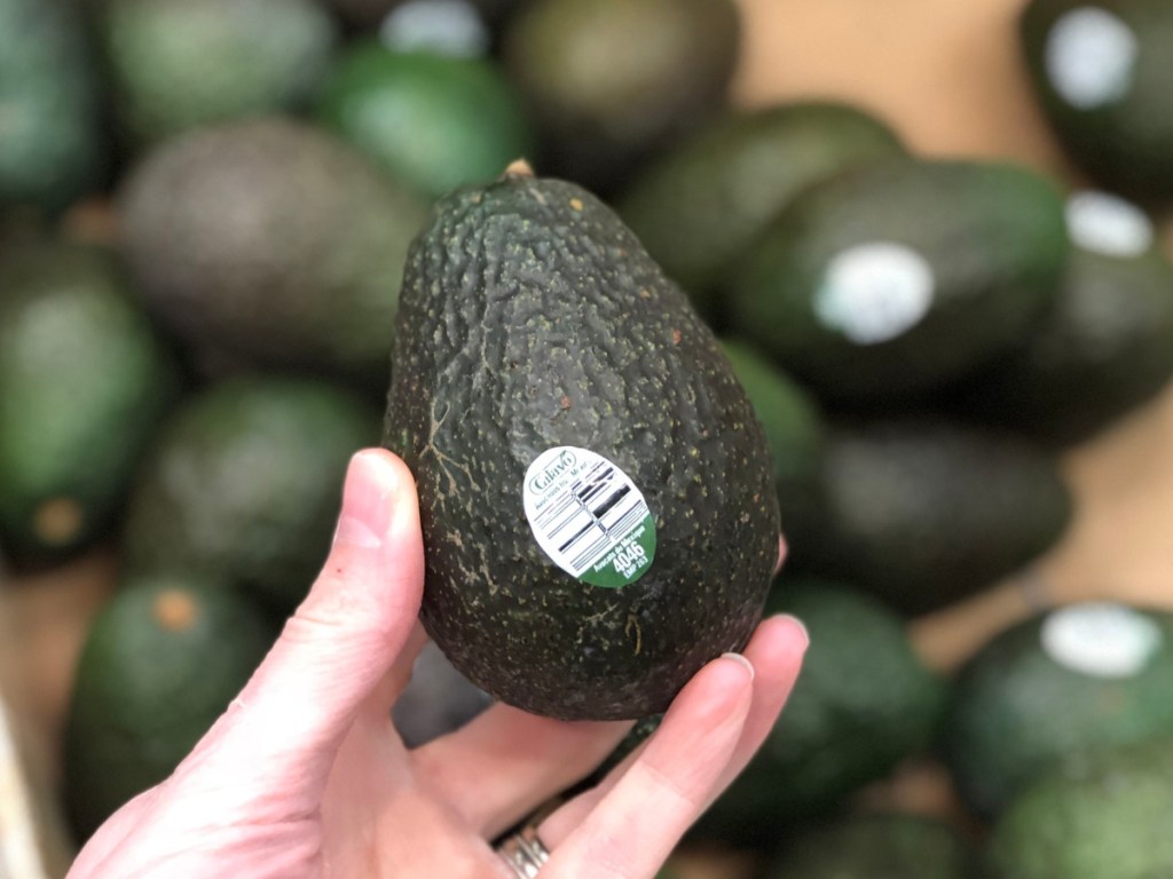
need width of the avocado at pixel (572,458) approx. 0.061 metres
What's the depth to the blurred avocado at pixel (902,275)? approx. 0.414 metres
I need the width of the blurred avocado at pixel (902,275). approx. 0.059 metres
